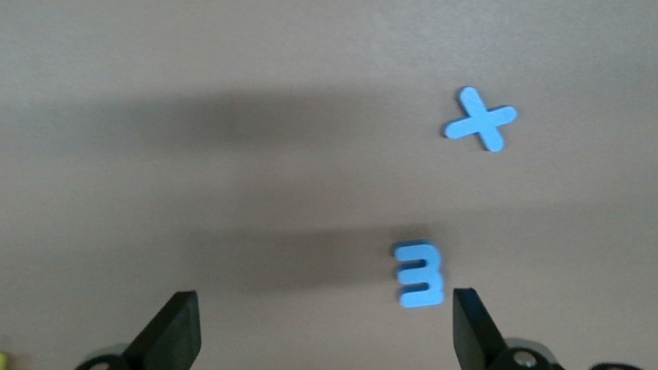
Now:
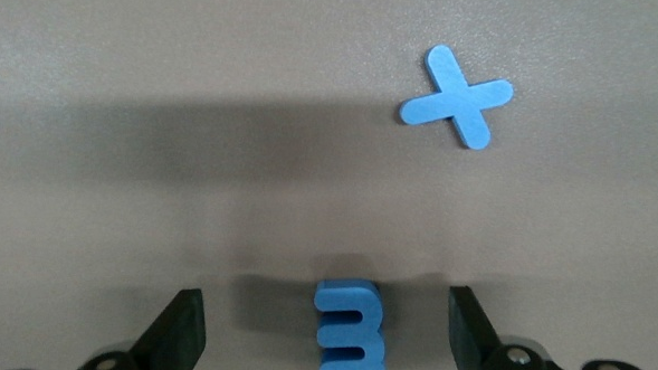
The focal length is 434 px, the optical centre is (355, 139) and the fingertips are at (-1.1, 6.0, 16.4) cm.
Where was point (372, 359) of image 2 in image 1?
[435, 289]
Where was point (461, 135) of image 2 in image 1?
[484, 143]
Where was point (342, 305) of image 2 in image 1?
[413, 257]
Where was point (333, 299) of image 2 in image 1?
[407, 253]
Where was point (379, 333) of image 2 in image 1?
[438, 272]
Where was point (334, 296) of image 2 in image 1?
[408, 251]
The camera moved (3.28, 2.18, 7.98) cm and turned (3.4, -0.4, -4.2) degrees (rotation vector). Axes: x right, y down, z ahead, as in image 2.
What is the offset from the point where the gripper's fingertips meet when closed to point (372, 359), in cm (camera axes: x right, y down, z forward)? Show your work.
In image 1: (435, 289)
Lens distortion: small
Without the rotation = (435, 289) rotated by (-3.4, 0.4, 4.2) degrees = (428, 324)
Shift in x = 428 − 372 = 56 px
Pixels from centre = 428 − 355 = 73 px
Depth = (focal length × move right − pixels from centre × move ahead) ÷ shift = (434 × 3.28 − 73 × 7.98) ÷ 56 = (1423.52 − 582.54) ÷ 56 = 840.98 ÷ 56 = 15.0 cm
Right of the camera = (x − centre x) × depth ÷ focal length = (372 − 355) × 15.0 ÷ 434 = 0.6 cm
Down from the camera = (y − centre y) × depth ÷ focal length = (359 − 139) × 15.0 ÷ 434 = 7.6 cm
Offset = (right, down, depth) − fingertips = (0.6, 7.6, 15.0) − (-1.1, 6.0, 16.4) = (1.7, 1.6, -1.4) cm
Between the fingers? maybe
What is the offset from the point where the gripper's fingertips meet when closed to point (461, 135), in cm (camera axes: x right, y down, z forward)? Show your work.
In image 1: (484, 143)
Lens distortion: small
Without the rotation = (484, 143) rotated by (-3.4, 0.4, 4.2) degrees = (486, 178)
Shift in y = 178 − 135 = 43 px
Pixels from centre = 178 − 139 = 39 px
Depth = (focal length × move down − pixels from centre × move ahead) ÷ shift = (434 × 2.18 − 39 × 7.98) ÷ 43 = (946.12 − 311.22) ÷ 43 = 634.9 ÷ 43 = 14.8 cm
Right of the camera = (x − centre x) × depth ÷ focal length = (461 − 355) × 14.8 ÷ 434 = 3.6 cm
Down from the camera = (y − centre y) × depth ÷ focal length = (135 − 139) × 14.8 ÷ 434 = -0.1 cm
Offset = (right, down, depth) − fingertips = (3.6, -0.1, 14.8) − (-1.1, 6.0, 16.4) = (4.7, -6.1, -1.6) cm
Between the fingers? no
